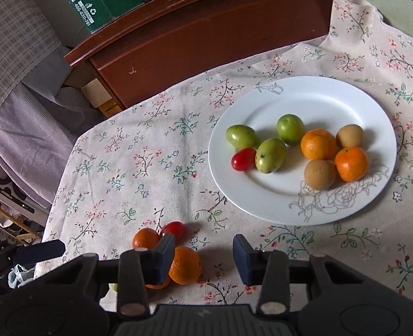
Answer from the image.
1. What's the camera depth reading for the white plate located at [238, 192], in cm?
22.4 cm.
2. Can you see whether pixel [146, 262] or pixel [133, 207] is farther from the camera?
Pixel [133, 207] is further.
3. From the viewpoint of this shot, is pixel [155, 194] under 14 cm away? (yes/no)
no
